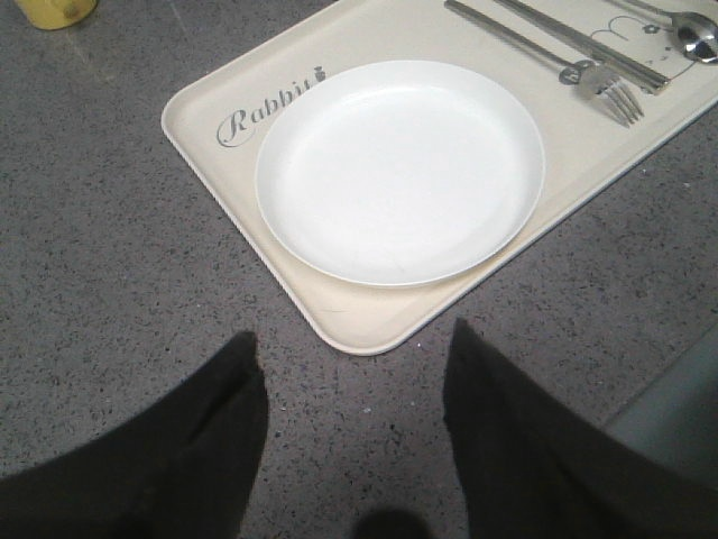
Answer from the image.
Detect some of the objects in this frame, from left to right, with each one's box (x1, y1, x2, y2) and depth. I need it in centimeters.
beige tray: [162, 0, 718, 355]; 41.5 cm
white plate: [256, 61, 545, 286]; 36.4 cm
silver fork: [444, 0, 644, 127]; 37.9 cm

